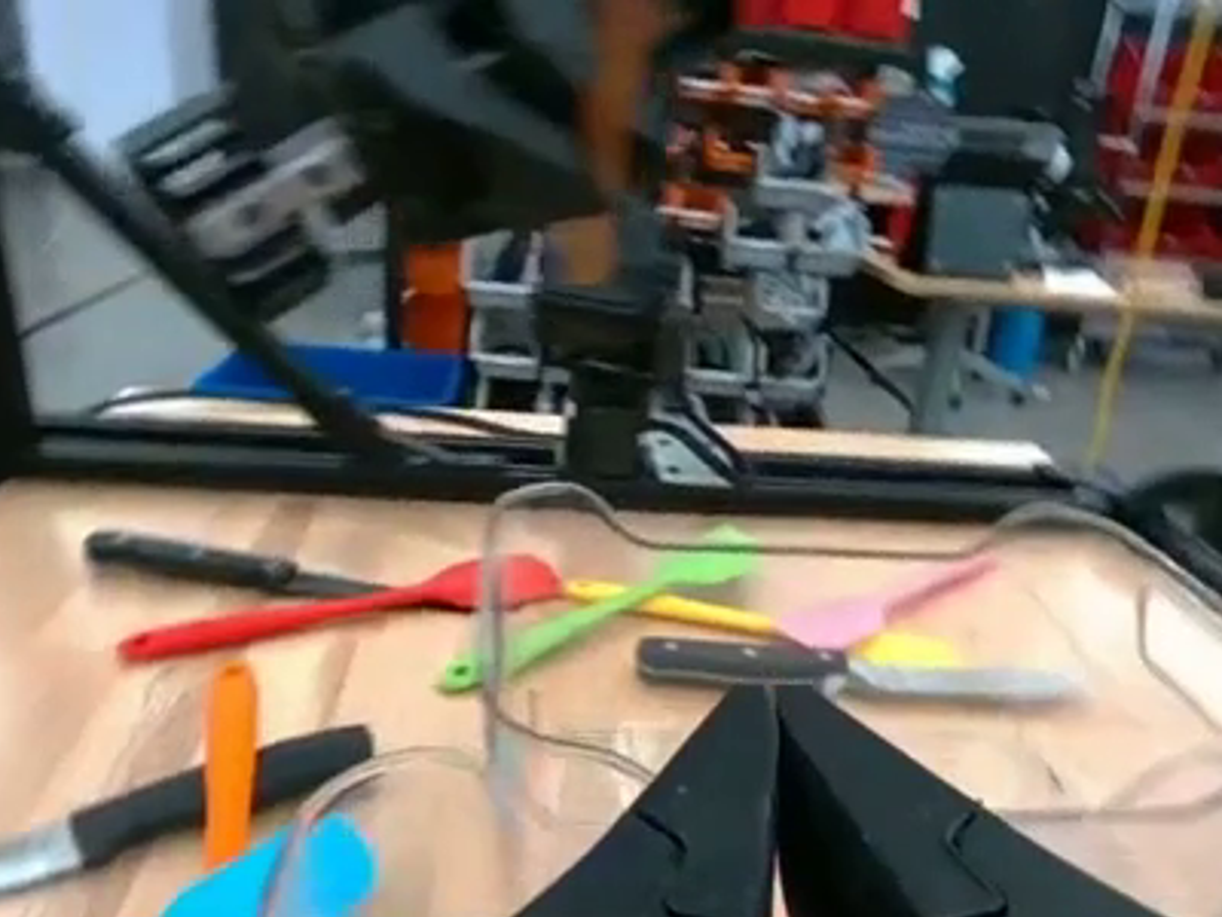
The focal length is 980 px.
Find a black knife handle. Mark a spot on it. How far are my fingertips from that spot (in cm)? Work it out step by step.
Where the fingertips would meet: pixel (770, 715), depth: about 10.9 cm
Black knife handle: pixel (676, 658), depth: about 46.3 cm
Ahead = object depth - fingertip depth = 46.3 - 10.9 = 35.4 cm
Right of the fingertips: about -1.0 cm
Down from the fingertips: about 3.3 cm
Distance = sqrt(ahead^2 + right^2 + down^2) = sqrt(35.4^2 + (-1.0)^2 + 3.3^2) = 35.6 cm
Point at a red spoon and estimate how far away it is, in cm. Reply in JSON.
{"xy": [453, 591], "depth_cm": 51.0}
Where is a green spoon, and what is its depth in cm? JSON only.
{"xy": [704, 567], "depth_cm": 57.9}
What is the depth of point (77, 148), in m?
0.522
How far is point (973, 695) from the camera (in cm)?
47.3
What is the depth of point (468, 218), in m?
0.258
